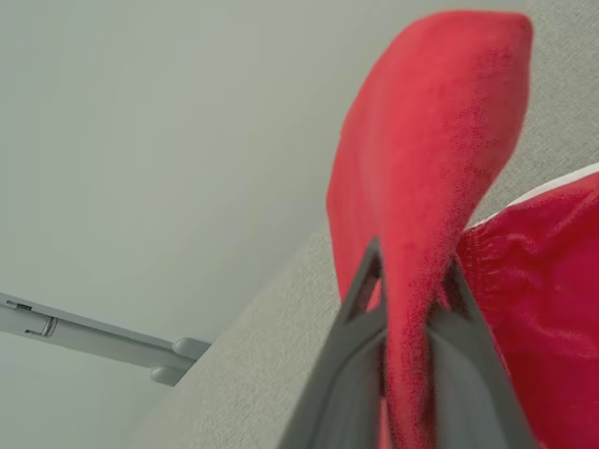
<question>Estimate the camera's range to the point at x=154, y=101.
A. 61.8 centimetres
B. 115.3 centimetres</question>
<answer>A.</answer>
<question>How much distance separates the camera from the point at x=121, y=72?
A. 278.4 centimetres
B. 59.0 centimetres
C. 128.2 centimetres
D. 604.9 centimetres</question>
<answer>B.</answer>
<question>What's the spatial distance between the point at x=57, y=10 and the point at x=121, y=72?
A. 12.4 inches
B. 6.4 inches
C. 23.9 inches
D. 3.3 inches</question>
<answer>D.</answer>
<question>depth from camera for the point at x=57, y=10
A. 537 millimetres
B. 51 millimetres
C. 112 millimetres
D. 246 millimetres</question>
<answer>A.</answer>
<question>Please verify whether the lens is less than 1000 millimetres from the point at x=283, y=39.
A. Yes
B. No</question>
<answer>A.</answer>
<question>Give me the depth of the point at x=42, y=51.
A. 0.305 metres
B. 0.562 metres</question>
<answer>B.</answer>
